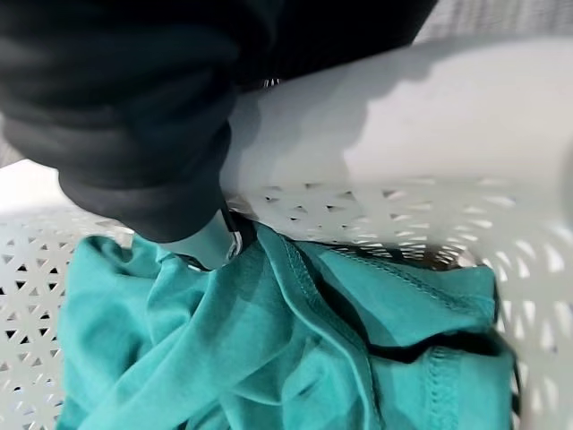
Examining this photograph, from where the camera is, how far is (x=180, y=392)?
0.112 metres

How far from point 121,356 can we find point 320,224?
0.383 ft

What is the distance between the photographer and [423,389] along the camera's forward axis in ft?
0.324

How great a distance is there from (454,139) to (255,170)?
0.144 ft

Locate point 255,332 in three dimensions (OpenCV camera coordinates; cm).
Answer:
(-0.7, 4.1, 11.1)

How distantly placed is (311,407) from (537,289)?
0.289 feet

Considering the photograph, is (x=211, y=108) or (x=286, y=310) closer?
(x=211, y=108)

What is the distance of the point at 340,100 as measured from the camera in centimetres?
6.0

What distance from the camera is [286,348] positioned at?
4.45 inches

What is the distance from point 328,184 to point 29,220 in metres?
0.155

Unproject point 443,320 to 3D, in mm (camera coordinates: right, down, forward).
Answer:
(60, 32, 99)

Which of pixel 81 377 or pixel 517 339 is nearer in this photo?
pixel 517 339

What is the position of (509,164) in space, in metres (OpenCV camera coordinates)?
(0.044, -0.012, 0.052)

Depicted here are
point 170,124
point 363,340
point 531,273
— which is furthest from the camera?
point 363,340

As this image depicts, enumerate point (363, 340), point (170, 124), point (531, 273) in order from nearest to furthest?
1. point (170, 124)
2. point (531, 273)
3. point (363, 340)

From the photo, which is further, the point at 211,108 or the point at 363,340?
the point at 363,340

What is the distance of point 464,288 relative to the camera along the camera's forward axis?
10.0 centimetres

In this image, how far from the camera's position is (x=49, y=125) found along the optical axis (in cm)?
5.3

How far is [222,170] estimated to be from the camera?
0.078m

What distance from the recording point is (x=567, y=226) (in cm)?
5.8

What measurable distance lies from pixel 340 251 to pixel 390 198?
0.161ft

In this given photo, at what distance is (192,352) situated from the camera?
0.109 meters
